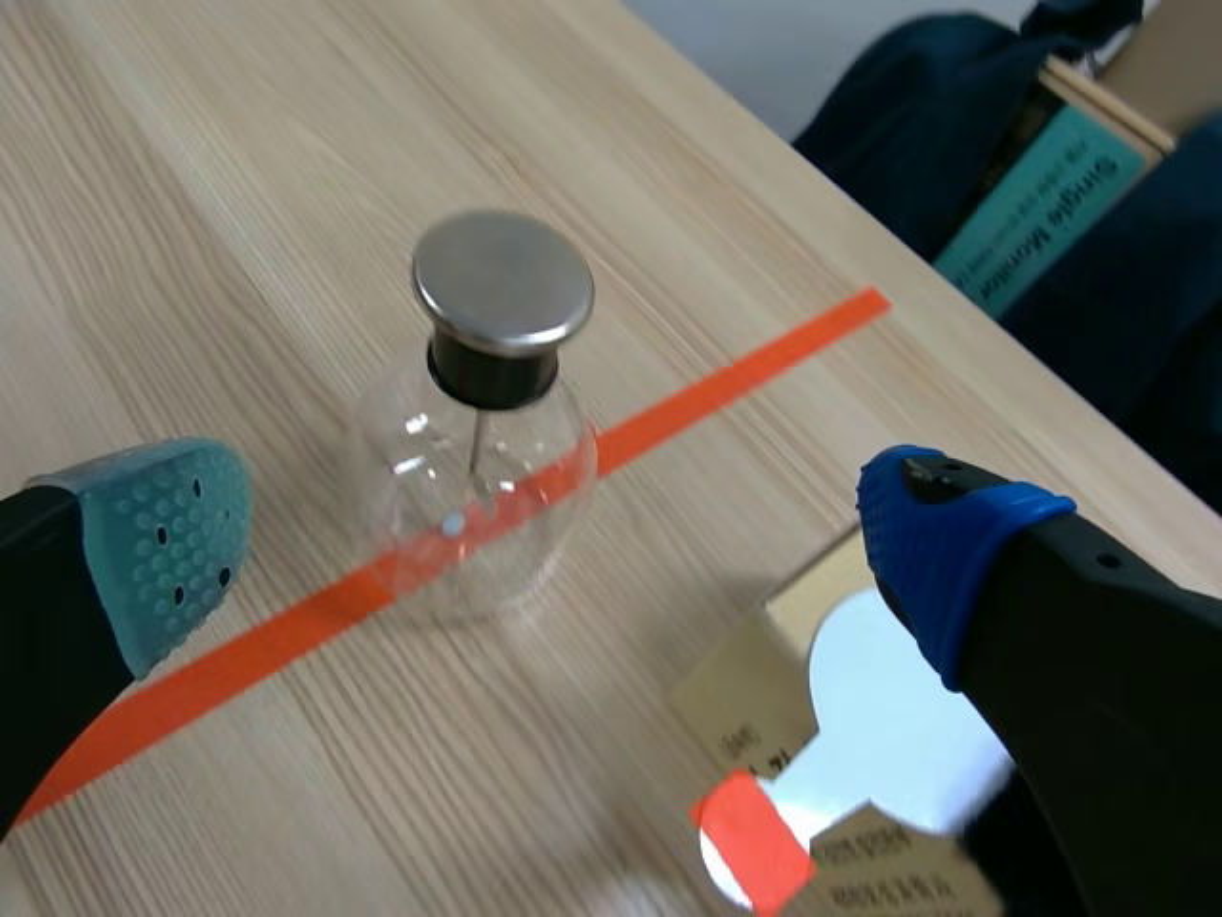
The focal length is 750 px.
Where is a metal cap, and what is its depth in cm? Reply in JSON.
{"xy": [503, 281], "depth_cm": 20.2}
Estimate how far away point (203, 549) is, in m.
0.099
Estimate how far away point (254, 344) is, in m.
0.367
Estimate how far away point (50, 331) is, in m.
0.349
